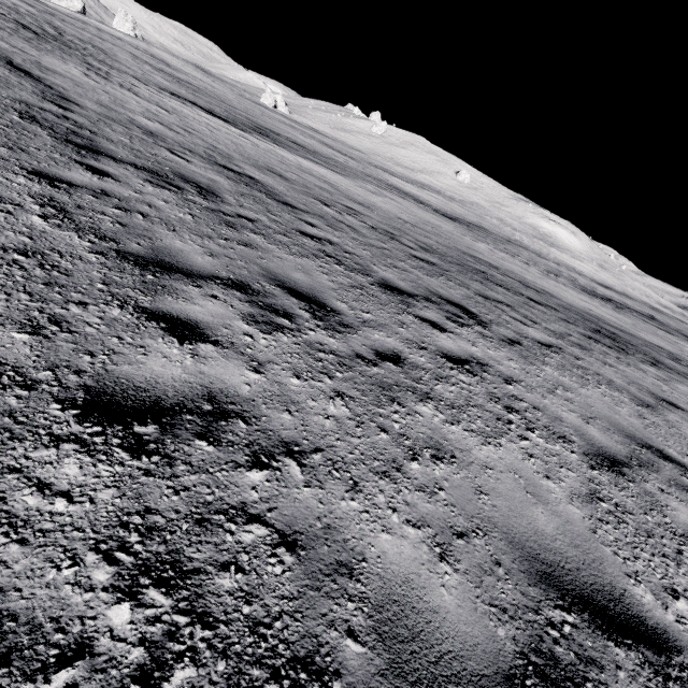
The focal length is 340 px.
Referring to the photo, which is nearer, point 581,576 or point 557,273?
point 581,576

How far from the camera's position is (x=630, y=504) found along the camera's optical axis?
12.0ft

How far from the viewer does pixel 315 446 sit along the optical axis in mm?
2510

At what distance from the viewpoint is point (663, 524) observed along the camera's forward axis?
11.9 ft

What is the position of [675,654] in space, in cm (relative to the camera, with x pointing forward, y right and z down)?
(233, 224, 210)

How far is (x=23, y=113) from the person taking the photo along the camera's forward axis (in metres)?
6.02

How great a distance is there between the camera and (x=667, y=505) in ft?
13.1

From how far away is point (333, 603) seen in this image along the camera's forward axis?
170 centimetres

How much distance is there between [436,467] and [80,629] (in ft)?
7.85

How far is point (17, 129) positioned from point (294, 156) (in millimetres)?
16283

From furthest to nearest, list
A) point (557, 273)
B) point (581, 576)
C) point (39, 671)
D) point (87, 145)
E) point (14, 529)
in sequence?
1. point (557, 273)
2. point (87, 145)
3. point (581, 576)
4. point (14, 529)
5. point (39, 671)

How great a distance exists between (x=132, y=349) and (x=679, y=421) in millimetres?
9810

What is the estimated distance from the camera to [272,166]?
13.2 meters

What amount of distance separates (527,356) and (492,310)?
7.41 feet

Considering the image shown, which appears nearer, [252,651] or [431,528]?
[252,651]

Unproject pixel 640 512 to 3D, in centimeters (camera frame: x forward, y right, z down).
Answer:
(362, 312, 177)

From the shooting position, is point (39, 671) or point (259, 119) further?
point (259, 119)

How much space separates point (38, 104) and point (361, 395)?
351 inches

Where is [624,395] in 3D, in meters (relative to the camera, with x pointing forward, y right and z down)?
(7.08, 5.77, 1.05)

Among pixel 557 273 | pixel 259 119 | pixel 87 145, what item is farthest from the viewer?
pixel 259 119

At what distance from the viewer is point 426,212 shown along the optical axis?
25.4m

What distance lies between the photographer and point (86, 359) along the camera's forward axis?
2.28m

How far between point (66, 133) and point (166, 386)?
6.60 m
